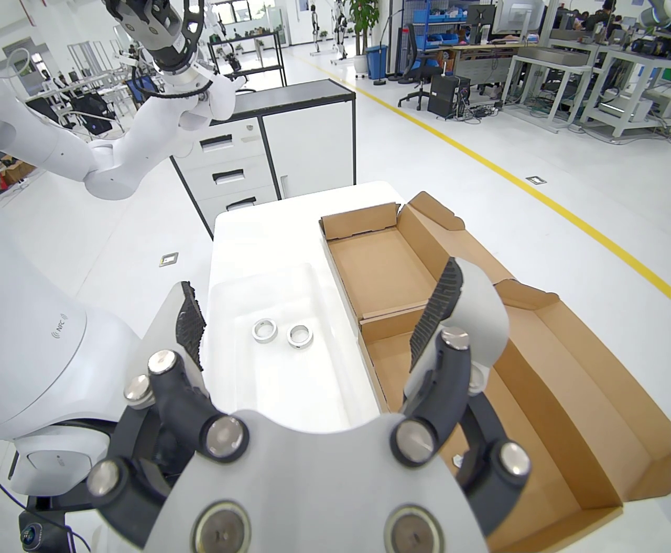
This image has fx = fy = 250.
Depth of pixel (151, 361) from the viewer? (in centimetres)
Approximately 7.7 cm.

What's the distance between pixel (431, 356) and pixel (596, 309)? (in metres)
approx 1.742 m

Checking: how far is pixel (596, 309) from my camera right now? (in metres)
Roughly 1.163 m from the viewpoint.

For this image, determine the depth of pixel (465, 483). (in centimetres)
I'd estimate 6.2 cm.

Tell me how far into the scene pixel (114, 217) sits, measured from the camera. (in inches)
I'd say 90.2 in.

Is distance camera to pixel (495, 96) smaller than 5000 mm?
yes

